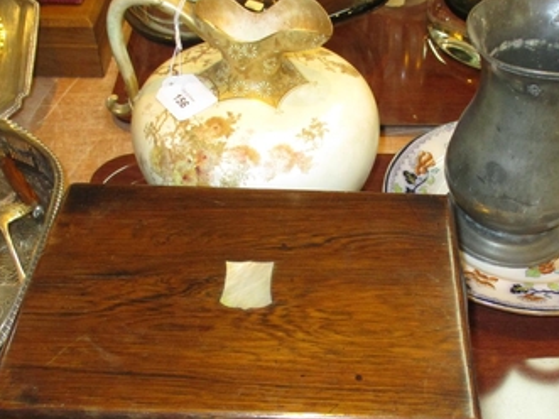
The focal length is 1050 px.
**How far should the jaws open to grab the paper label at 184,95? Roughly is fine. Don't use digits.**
five centimetres

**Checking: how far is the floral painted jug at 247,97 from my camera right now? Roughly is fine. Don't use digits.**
seventy-nine centimetres

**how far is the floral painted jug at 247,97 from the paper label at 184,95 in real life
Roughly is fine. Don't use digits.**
five centimetres

